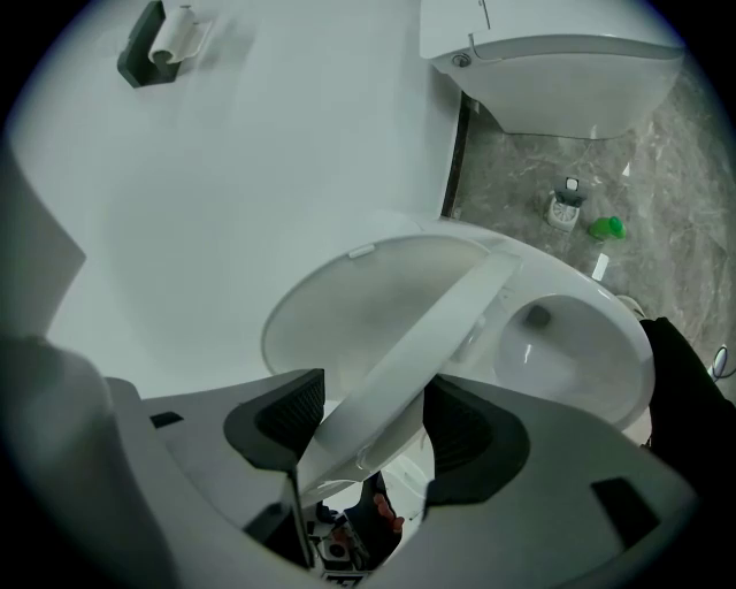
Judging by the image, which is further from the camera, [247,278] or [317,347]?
[247,278]

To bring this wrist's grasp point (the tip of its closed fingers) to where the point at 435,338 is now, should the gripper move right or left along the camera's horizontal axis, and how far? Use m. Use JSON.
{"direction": "right", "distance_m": 0.039}

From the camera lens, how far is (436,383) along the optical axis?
0.074 metres

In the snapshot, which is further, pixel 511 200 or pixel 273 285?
pixel 511 200

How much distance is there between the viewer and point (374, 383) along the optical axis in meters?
0.071

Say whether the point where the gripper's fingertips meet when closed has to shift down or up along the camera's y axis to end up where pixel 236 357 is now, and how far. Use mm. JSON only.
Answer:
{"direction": "down", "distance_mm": 160}

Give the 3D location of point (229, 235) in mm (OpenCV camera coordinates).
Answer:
(-313, -119, 319)

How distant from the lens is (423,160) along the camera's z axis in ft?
1.723

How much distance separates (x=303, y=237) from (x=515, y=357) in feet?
2.175

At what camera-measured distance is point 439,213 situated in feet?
2.268

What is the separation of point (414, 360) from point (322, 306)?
14.8 centimetres

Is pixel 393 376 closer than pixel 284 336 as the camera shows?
Yes

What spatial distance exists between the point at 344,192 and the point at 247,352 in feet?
1.827

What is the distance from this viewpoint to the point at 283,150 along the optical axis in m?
0.304

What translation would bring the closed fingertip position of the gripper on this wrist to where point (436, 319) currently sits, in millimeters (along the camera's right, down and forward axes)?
(41, -37, -22)

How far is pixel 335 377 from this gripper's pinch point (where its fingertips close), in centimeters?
19.3

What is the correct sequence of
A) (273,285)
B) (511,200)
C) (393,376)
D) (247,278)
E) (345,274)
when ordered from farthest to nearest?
(511,200)
(273,285)
(247,278)
(345,274)
(393,376)

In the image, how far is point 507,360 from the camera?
1.198 feet

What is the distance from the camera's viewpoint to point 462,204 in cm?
68.7

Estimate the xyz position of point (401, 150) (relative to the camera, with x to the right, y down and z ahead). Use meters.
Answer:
(0.104, -0.440, 0.462)

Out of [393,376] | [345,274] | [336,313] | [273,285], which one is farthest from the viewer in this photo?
[273,285]

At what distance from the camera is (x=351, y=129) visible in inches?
14.05

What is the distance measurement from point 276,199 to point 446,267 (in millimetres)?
387

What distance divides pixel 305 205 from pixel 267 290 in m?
0.244

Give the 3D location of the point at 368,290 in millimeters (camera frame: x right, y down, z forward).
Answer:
(-1, 2, 217)

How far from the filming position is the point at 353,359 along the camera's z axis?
26.4cm

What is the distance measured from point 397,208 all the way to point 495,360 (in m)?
0.535
